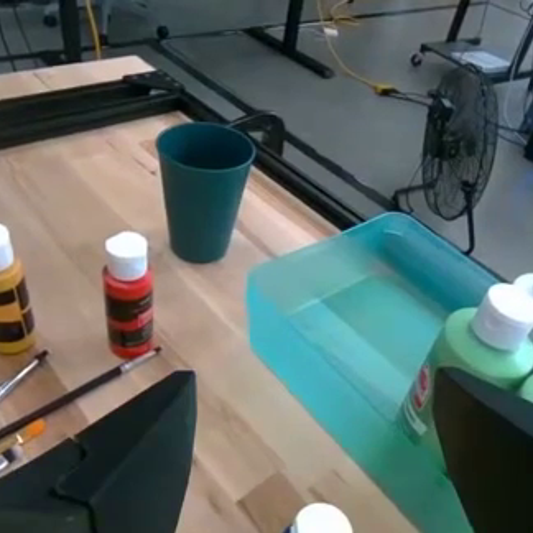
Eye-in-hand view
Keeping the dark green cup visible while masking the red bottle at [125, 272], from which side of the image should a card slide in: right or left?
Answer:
Left
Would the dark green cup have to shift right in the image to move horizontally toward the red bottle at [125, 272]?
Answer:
No
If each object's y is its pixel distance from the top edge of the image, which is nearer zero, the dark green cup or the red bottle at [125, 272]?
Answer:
The dark green cup
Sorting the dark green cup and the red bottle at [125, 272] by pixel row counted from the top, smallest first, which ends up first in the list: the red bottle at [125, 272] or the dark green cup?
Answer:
The dark green cup
